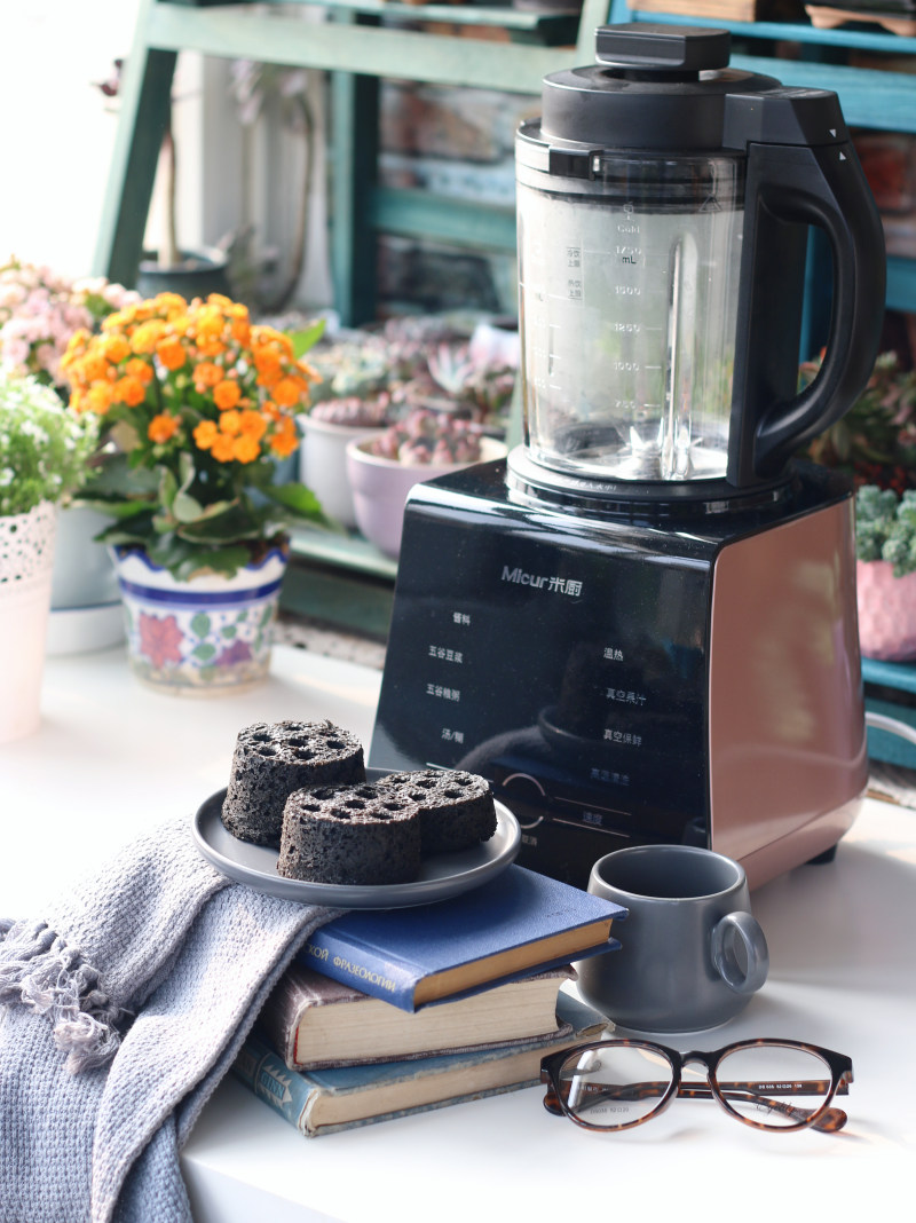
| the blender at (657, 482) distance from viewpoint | 129 centimeters |
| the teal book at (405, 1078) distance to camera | 112 centimeters |
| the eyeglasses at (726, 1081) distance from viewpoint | 115 centimeters |
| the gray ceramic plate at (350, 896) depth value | 112 centimeters |
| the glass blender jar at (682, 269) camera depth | 130 centimeters |
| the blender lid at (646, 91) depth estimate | 123 centimeters |
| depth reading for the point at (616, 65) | 126 centimeters |
